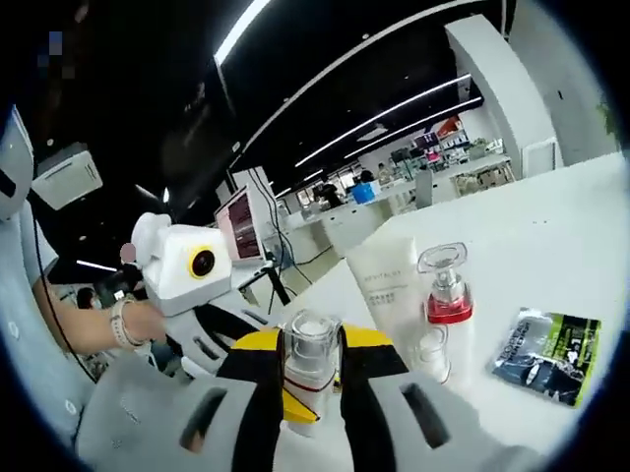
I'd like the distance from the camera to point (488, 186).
269 centimetres
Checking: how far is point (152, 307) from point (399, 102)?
496 centimetres
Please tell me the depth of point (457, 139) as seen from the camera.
410 centimetres
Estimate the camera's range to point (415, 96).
334 centimetres
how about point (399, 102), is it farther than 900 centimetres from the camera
No
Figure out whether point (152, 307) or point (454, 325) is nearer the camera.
Point (454, 325)
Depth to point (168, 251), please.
12 centimetres
